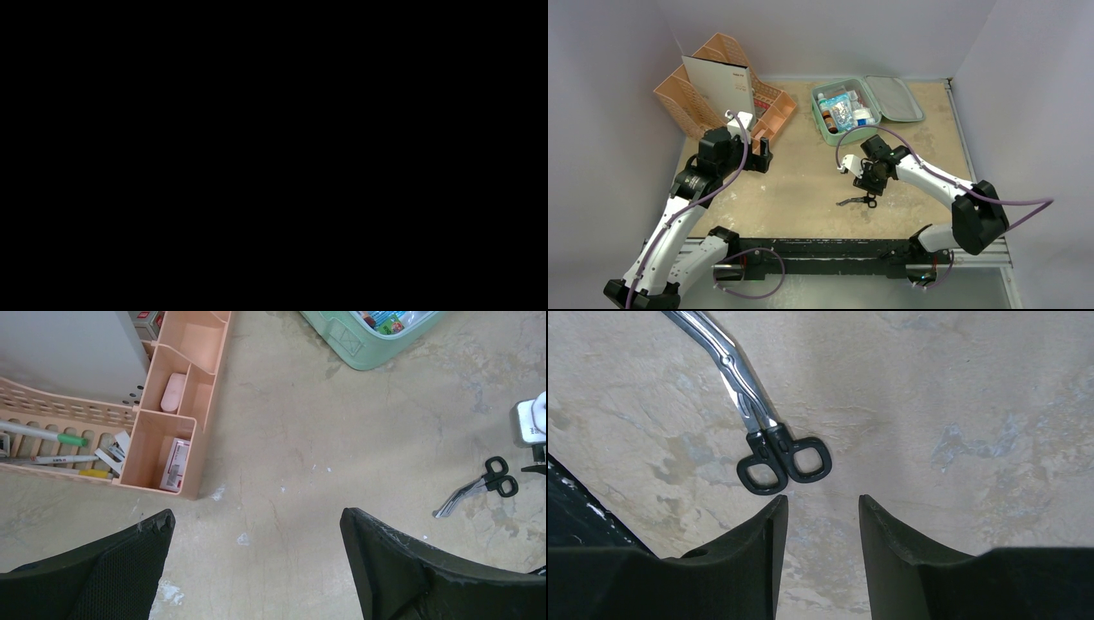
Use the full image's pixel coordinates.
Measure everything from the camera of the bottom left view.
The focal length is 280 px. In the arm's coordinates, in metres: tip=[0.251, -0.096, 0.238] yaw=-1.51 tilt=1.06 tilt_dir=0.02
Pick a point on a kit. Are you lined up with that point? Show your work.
Kit: at (351, 343)
Going straight down, the gripper lands at: (255, 525)
Gap right in the image ≈ 0.126 m
Gap up in the image ≈ 0.247 m
Image right, in the arm's axes = (cos(yaw), sin(yaw)) = (cos(-1.51), sin(-1.51)) = (0.061, -0.998)
Image up, in the arm's axes = (-sin(yaw), cos(yaw)) = (0.998, 0.061)
Move = gap right × image right + gap up × image up = 0.126 × (0.061, -0.998) + 0.247 × (0.998, 0.061) = (0.254, -0.111) m
Target = tip + move = (0.251, -0.096) + (0.254, -0.111) = (0.505, -0.207) m
Length of the move = √(0.254² + (-0.111)²) = 0.277 m
Lined up (within 0.02 m)? 0.277 ≥ 0.02, so no
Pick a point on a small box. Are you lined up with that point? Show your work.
Small box: at (175, 462)
Going straight down, the gripper lands at: (255, 525)
Gap right in the image ≈ -0.104 m
Gap up in the image ≈ 0.077 m
Image right, in the arm's axes = (cos(yaw), sin(yaw)) = (cos(-1.51), sin(-1.51)) = (0.061, -0.998)
Image up, in the arm's axes = (-sin(yaw), cos(yaw)) = (0.998, 0.061)
Move = gap right × image right + gap up × image up = -0.104 × (0.061, -0.998) + 0.077 × (0.998, 0.061) = (0.071, 0.108) m
Target = tip + move = (0.251, -0.096) + (0.071, 0.108) = (0.322, 0.012) m
Length of the move = √(0.071² + 0.108²) = 0.129 m
Lined up (within 0.02 m)? 0.129 ≥ 0.02, so no
